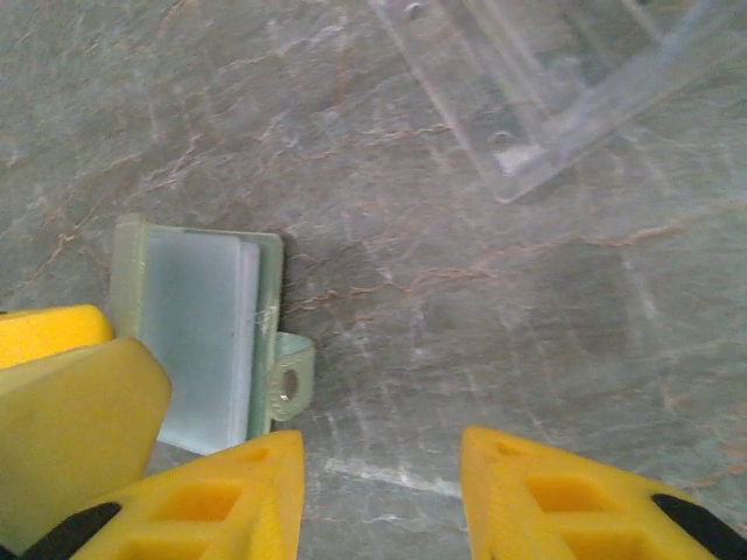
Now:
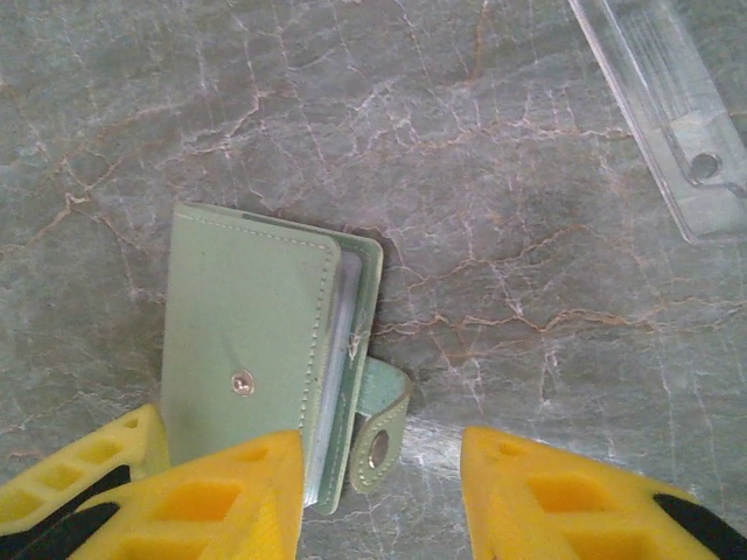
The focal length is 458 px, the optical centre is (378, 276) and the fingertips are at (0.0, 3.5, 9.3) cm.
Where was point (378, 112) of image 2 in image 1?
[275, 138]
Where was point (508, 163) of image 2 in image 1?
[367, 162]
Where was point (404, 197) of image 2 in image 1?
[298, 200]
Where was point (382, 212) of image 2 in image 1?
[284, 214]
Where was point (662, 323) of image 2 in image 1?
[494, 270]
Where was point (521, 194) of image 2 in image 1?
[379, 184]
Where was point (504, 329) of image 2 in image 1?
[380, 294]
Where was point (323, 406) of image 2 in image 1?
[238, 369]
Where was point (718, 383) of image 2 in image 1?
[542, 313]
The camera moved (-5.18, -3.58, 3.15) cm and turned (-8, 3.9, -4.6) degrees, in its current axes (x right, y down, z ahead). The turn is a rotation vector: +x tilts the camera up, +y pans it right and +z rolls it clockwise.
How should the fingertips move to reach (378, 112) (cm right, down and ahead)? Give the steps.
In image 1: (275, 138)
Lens distortion: small
Corrected for the turn = (275, 138) rotated by (8, -3.9, 4.6) degrees = (250, 52)
Parallax in x = 250 - 378 = -128 px
Pixels from centre = 250 - 378 = -128 px
Depth = (focal length · move right - pixels from centre · move ahead) / parallax = (458 · (-5.18) - (-128) · 3.15) / (-128) = (-2372.44 - (-403.2)) / (-128) = -1969.24 / (-128) = 15.4 cm
Right of the camera = (x - centre x) · depth / focal length = (378 - 378) · 15.4 / 458 = 0.0 cm
Down from the camera = (y - centre y) · depth / focal length = (112 - 276) · 15.4 / 458 = -5.5 cm
From the fingertips = (right, down, depth) - fingertips = (0.0, -5.5, 15.4) - (0.0, 3.5, 9.3) = (0.0, -9.0, 6.1) cm
Between the fingers? no
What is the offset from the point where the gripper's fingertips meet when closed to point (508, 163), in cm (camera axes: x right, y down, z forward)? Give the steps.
In image 1: (367, 162)
Lens distortion: small
Corrected for the turn = (367, 162) rotated by (8, -3.9, 4.6) degrees = (347, 89)
Parallax in x = 347 - 508 = -161 px
Pixels from centre = 347 - 378 = -31 px
Depth = (focal length · move right - pixels from centre · move ahead) / parallax = (458 · (-5.18) - (-31) · 3.15) / (-161) = (-2372.44 - (-97.65)) / (-161) = -2274.79 / (-161) = 14.1 cm
Right of the camera = (x - centre x) · depth / focal length = (508 - 378) · 14.1 / 458 = 4.0 cm
Down from the camera = (y - centre y) · depth / focal length = (163 - 276) · 14.1 / 458 = -3.5 cm
From the fingertips = (right, down, depth) - fingertips = (4.0, -3.5, 14.1) - (0.0, 3.5, 9.3) = (4.0, -7.0, 4.8) cm
Between the fingers? no
